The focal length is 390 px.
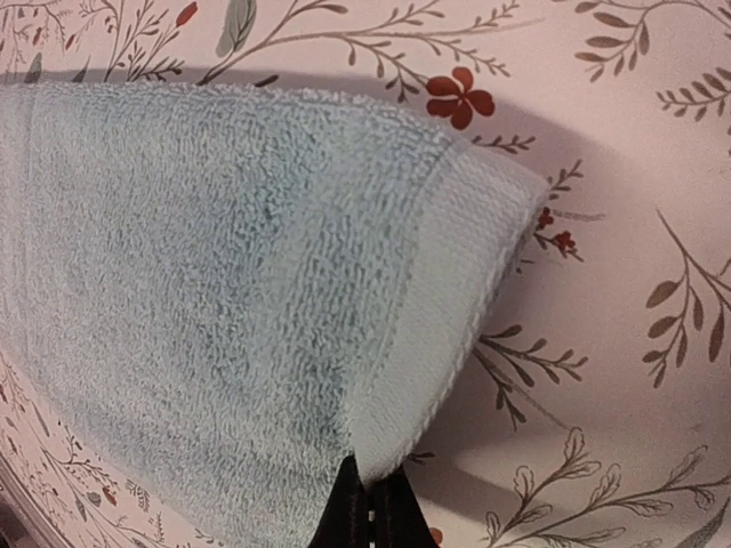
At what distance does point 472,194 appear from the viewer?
74 mm

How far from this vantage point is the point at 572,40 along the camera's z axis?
0.067 meters

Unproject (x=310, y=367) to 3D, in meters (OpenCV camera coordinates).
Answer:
(-0.014, 0.024, 0.095)

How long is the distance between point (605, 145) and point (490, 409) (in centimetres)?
6.5

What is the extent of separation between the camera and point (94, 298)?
0.403 ft

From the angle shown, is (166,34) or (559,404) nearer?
(559,404)

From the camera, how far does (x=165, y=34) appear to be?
10.2 cm

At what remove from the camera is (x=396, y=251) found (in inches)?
3.26

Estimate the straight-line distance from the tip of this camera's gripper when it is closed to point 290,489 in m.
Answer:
0.032

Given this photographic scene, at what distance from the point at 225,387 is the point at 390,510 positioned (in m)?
0.062

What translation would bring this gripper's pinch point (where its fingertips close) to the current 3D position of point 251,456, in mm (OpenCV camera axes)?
(-37, 5, 14)

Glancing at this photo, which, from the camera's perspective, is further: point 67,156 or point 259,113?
point 67,156

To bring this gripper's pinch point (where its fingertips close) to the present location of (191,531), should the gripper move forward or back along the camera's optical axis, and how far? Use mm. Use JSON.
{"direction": "forward", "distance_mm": 40}

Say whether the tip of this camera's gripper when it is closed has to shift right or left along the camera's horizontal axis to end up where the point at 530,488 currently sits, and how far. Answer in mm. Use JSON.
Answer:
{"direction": "right", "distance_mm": 41}

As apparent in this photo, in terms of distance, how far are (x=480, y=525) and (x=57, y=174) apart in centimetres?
19.4

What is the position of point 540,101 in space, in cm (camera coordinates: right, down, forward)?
(3.7, -3.6, 7.2)

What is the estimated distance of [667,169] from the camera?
6.5 cm

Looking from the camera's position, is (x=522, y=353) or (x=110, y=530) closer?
(x=522, y=353)

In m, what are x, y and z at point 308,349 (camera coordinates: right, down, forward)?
(-0.014, 0.019, 0.094)

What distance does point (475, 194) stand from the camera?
0.242ft

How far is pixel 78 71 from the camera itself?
119 millimetres

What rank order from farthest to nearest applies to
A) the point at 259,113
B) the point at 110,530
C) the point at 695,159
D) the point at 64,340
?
the point at 110,530 → the point at 64,340 → the point at 259,113 → the point at 695,159

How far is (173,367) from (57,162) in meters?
0.098

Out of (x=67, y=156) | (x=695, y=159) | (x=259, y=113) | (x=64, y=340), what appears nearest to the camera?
(x=695, y=159)

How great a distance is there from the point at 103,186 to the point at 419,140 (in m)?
0.108

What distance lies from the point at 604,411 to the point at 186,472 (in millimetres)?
137

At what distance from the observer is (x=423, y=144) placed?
7.7 cm
